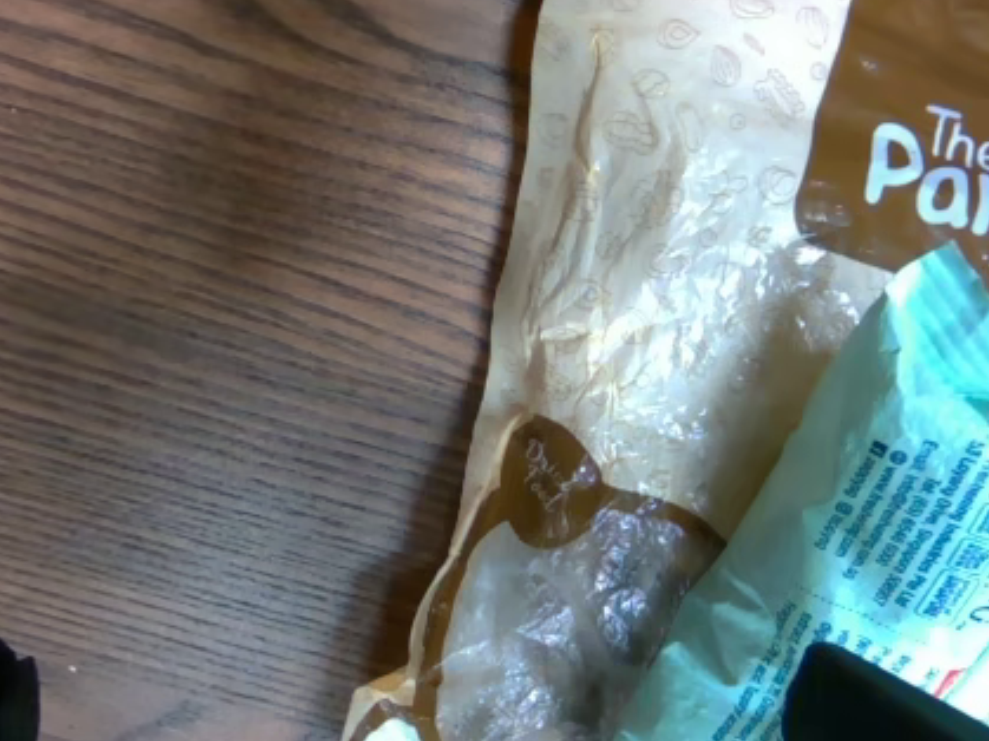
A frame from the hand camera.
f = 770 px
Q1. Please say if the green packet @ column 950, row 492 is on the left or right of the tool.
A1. right

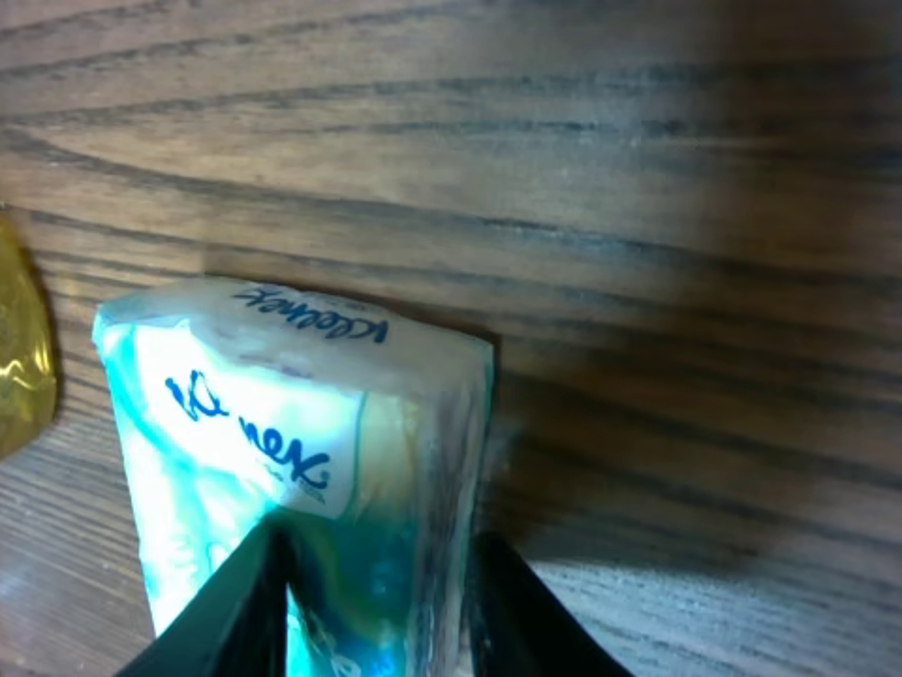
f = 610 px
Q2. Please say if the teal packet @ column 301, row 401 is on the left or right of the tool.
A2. left

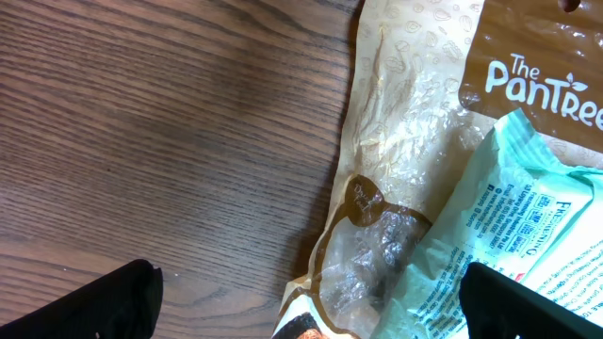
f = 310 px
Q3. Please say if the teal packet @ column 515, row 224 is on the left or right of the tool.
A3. right

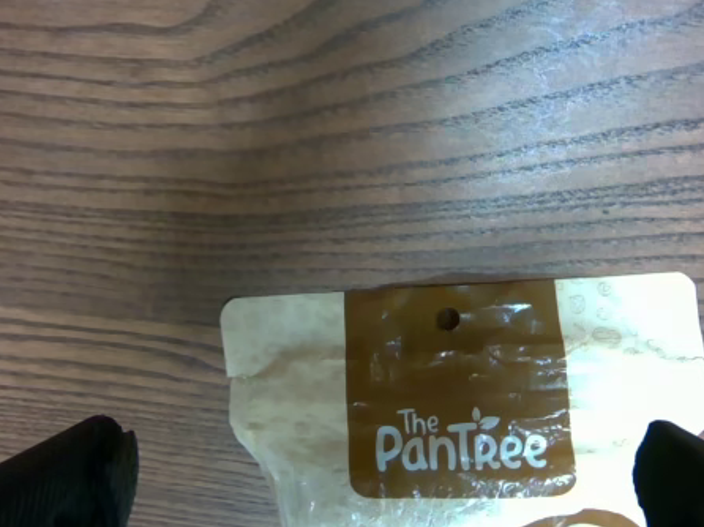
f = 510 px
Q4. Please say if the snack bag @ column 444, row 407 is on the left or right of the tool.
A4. right

